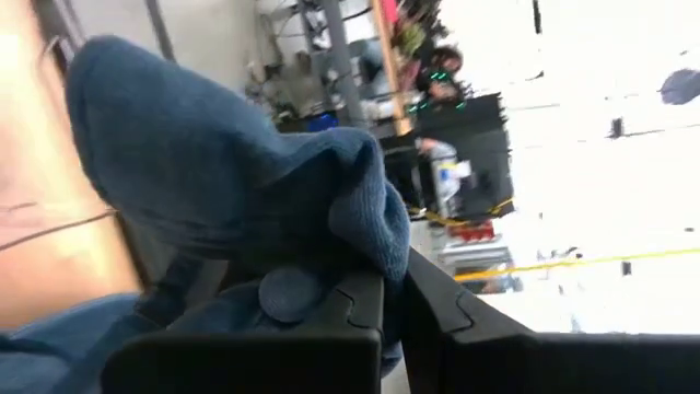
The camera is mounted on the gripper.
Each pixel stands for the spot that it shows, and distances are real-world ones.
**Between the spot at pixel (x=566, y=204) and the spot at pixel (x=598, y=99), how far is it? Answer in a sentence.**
The spot at pixel (x=598, y=99) and the spot at pixel (x=566, y=204) sit about 102.4 cm from each other.

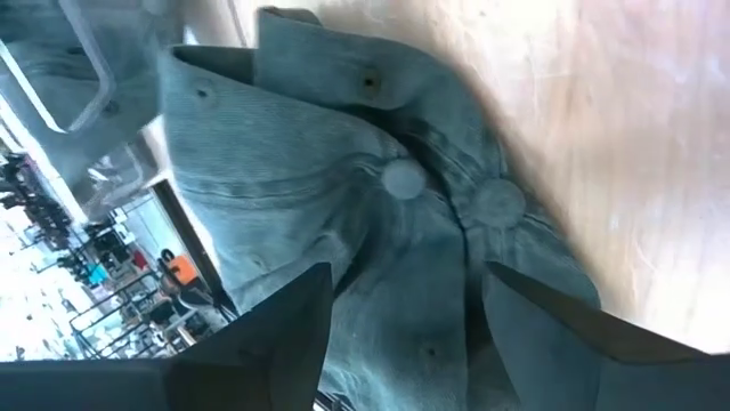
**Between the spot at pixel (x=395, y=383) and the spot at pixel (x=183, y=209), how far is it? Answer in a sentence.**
The spot at pixel (x=183, y=209) and the spot at pixel (x=395, y=383) sit about 42.5 cm from each other.

